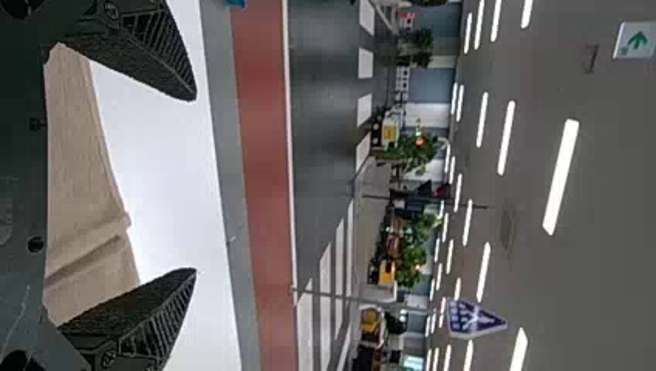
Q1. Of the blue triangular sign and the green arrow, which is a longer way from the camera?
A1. The blue triangular sign

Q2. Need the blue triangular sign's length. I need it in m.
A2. About 0.48 m

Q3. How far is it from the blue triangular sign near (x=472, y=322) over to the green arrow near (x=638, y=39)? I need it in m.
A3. About 2.43 m

